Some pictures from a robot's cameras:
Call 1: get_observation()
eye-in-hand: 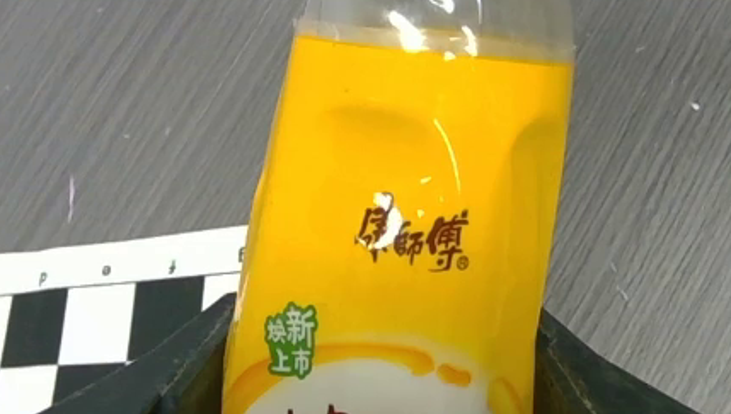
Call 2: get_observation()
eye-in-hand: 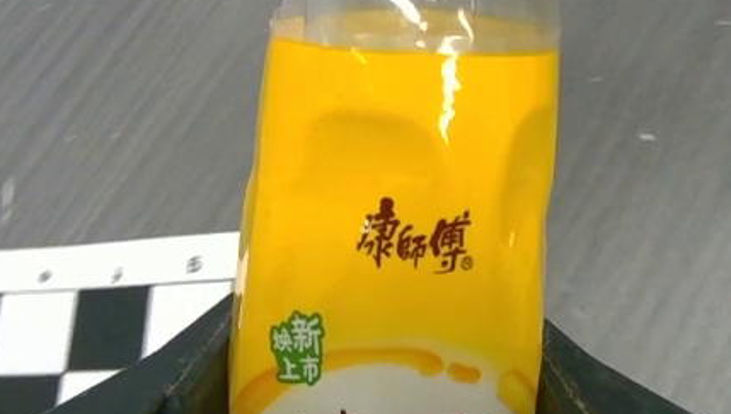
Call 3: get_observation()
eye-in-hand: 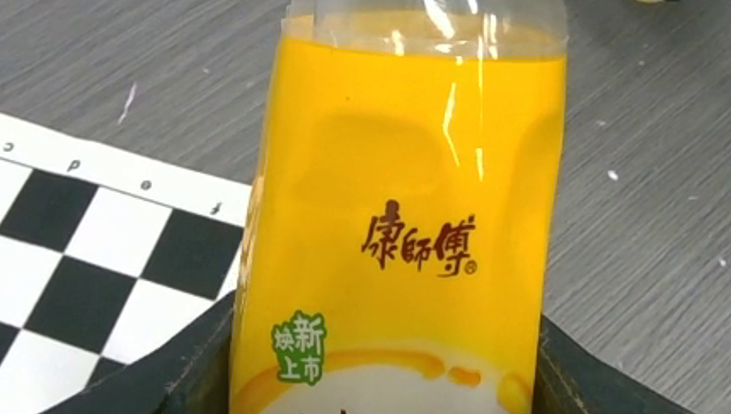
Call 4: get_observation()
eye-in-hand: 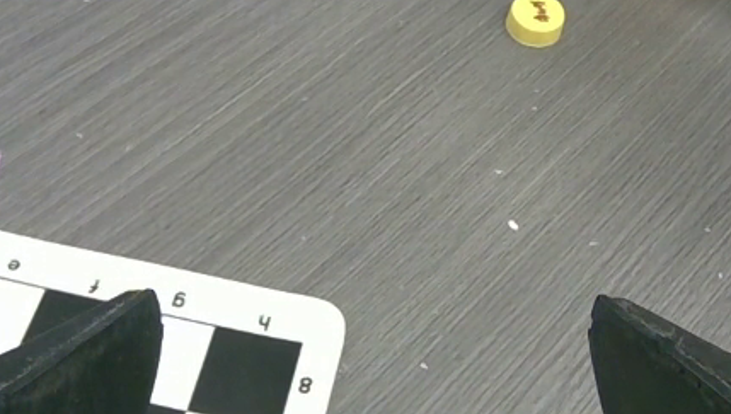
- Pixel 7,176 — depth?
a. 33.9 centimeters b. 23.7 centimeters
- a. 33.9 centimeters
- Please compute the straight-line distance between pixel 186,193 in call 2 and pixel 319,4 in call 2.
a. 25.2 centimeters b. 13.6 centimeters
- a. 25.2 centimeters
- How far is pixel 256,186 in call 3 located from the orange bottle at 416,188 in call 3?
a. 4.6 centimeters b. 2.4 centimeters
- b. 2.4 centimeters
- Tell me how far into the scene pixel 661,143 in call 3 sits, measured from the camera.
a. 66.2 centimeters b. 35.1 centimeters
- b. 35.1 centimeters
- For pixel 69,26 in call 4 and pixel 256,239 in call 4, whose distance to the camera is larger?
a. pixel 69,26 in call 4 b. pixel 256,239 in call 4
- a. pixel 69,26 in call 4
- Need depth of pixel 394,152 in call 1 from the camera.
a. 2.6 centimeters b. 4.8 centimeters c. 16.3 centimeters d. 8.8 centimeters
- d. 8.8 centimeters
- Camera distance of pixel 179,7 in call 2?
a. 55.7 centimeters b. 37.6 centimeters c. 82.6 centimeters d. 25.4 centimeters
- b. 37.6 centimeters
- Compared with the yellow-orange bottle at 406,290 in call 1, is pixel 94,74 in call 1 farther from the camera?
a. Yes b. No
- a. Yes
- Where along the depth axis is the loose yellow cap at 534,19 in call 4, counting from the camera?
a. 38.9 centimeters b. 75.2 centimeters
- a. 38.9 centimeters
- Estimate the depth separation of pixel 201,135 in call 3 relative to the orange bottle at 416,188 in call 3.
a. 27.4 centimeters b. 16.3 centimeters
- a. 27.4 centimeters
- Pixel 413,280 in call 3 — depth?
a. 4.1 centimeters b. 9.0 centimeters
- b. 9.0 centimeters
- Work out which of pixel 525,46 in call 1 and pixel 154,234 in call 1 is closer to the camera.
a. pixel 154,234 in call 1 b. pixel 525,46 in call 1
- b. pixel 525,46 in call 1
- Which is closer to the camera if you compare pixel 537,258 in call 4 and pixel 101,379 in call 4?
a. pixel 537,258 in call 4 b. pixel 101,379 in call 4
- b. pixel 101,379 in call 4
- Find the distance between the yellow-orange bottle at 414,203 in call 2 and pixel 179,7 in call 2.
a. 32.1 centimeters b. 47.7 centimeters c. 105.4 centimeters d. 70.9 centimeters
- a. 32.1 centimeters
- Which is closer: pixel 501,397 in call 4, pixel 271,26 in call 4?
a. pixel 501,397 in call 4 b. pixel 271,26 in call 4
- a. pixel 501,397 in call 4
